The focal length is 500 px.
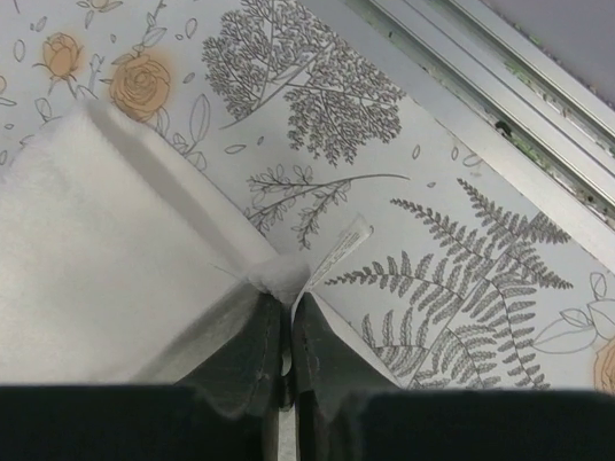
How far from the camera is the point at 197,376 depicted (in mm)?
82

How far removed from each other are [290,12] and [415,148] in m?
0.079

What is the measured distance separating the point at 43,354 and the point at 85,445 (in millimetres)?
201

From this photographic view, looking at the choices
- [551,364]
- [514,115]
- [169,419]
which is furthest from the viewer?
[514,115]

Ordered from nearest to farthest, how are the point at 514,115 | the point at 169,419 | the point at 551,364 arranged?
the point at 169,419 < the point at 551,364 < the point at 514,115

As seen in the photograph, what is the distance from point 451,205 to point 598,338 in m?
0.078

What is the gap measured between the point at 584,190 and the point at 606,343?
0.070m

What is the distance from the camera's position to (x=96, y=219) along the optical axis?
203 millimetres

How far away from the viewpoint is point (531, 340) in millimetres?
200

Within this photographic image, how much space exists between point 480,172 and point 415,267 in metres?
0.047

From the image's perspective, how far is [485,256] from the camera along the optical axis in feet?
0.666

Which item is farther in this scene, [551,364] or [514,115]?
[514,115]

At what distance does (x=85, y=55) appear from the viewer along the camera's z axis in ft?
0.714

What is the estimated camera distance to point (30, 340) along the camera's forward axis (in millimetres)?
203

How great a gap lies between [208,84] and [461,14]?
0.402ft

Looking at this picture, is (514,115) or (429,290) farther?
(514,115)

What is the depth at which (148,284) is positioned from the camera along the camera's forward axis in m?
0.201

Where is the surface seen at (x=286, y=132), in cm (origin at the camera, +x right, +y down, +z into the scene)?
(-0.9, -4.1, 21.1)

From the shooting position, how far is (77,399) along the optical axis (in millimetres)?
33

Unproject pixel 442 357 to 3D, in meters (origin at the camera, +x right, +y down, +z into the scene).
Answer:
(0.054, 0.051, 0.201)

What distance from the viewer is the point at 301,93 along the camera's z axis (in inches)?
8.32

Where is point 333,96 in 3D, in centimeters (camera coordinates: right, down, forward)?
(1.1, -5.6, 21.1)

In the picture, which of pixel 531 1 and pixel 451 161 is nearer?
pixel 451 161
